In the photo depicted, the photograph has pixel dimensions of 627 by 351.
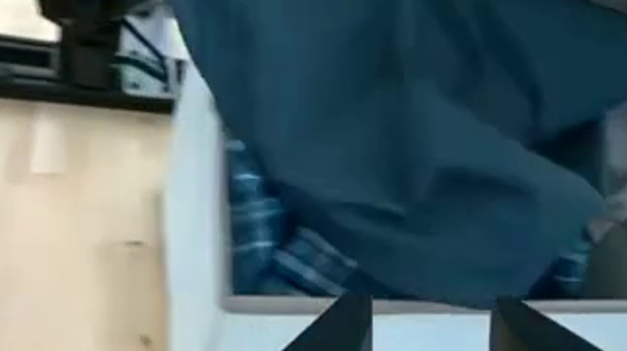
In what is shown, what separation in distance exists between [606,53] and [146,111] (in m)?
0.501

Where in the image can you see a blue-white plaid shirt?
(276,249)

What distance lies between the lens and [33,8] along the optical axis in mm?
737

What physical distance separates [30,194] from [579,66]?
0.457 metres

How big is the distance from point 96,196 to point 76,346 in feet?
0.494

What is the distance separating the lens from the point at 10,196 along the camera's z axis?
0.543m

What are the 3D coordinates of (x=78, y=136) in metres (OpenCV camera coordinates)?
(-0.218, -0.035, 0.617)

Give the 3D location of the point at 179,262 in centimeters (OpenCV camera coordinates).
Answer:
(-9.2, 6.2, 44.9)

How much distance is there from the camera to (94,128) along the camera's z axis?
2.064 ft

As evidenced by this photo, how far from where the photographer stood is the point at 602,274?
1.329ft

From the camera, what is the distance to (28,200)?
0.545 m

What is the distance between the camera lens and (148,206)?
0.576m

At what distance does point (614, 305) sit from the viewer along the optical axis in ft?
1.120

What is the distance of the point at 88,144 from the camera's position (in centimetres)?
61.1
